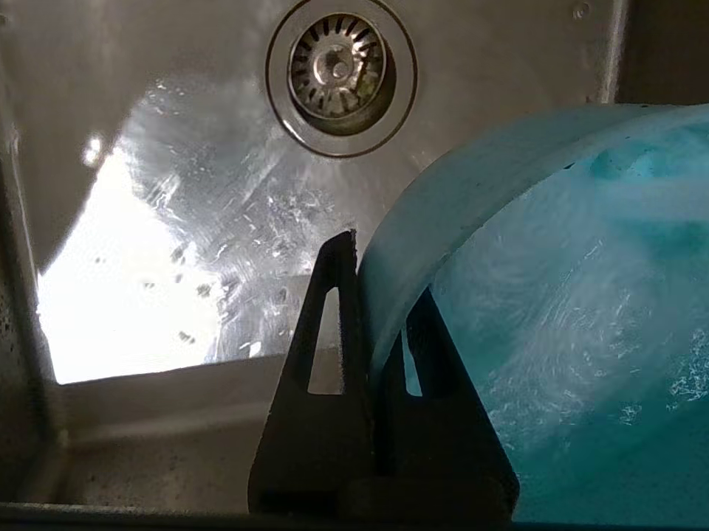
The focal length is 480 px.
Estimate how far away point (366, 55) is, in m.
0.37
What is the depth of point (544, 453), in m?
0.15
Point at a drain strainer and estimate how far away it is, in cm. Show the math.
Location: (342, 85)
Endpoints: (266, 78), (415, 78)
Apparent size = 415 - 266 = 149 px
True size ≈ 12.0 cm
Distance from the camera = focal length · true size / apparent size = 480 · 12.0 / 149 = 38.7 cm
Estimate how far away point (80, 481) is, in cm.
33.4
